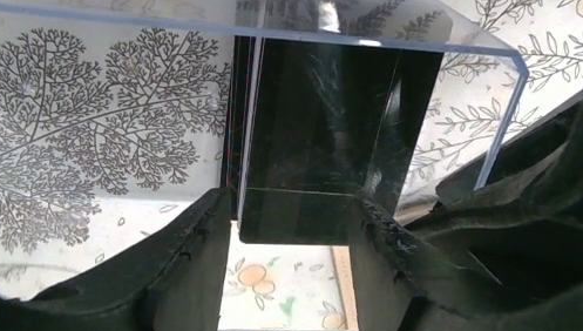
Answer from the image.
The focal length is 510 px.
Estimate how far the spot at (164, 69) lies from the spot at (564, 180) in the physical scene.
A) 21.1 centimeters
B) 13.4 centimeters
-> B)
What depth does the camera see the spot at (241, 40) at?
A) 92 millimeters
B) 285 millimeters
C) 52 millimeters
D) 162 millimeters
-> D)
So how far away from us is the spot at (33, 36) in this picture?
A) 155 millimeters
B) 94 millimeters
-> A)
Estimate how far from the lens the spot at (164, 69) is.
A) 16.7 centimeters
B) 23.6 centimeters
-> A)
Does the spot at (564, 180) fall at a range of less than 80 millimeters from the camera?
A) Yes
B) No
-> A)
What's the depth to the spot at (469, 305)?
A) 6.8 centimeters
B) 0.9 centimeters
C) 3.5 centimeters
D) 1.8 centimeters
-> A)
